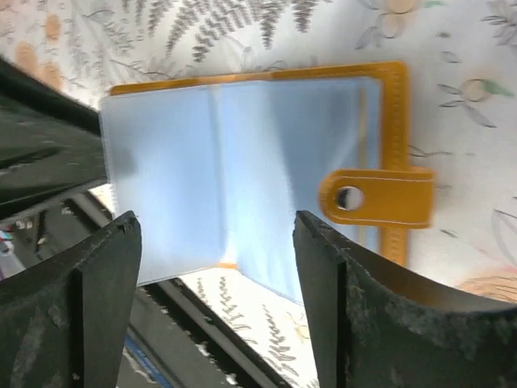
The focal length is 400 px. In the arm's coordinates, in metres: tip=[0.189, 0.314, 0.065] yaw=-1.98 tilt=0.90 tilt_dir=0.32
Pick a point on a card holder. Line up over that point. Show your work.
Card holder: pixel (238, 149)
Spot straight below the gripper: (281, 192)
Offset right in the picture ≈ -0.025 m
Offset up in the picture ≈ 0.017 m
Picture right, in the arm's axes = (cos(yaw), sin(yaw)) = (cos(-1.98), sin(-1.98)) = (-0.398, -0.917)
Picture up, in the arm's axes = (-sin(yaw), cos(yaw)) = (0.917, -0.398)
Move = offset right * picture right + offset up * picture up = -0.025 * (-0.398, -0.917) + 0.017 * (0.917, -0.398) = (0.026, 0.016) m
Target = tip + move = (0.189, 0.314) + (0.026, 0.016) = (0.215, 0.330) m
Distance to move = sqrt(0.026^2 + 0.016^2) = 0.031 m
Lined up before the move (within 0.02 m)? 0.031 >= 0.02, so no
